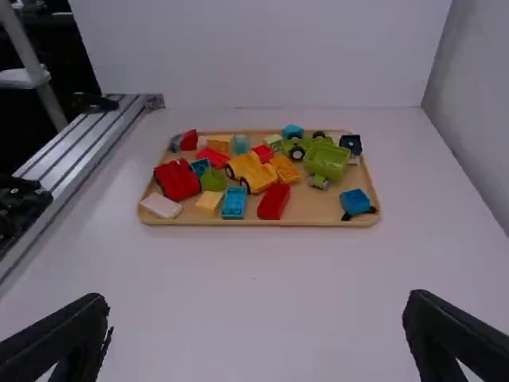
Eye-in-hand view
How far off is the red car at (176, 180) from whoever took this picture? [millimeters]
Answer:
516 millimeters from the camera.
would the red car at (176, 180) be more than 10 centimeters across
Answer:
No
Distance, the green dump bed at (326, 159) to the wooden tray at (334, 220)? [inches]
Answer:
It comes to 4.5 inches.
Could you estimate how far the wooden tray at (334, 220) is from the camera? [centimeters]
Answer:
The wooden tray at (334, 220) sits about 46.5 centimeters away.
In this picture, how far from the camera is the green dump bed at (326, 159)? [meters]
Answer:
It's roughly 0.524 meters from the lens.
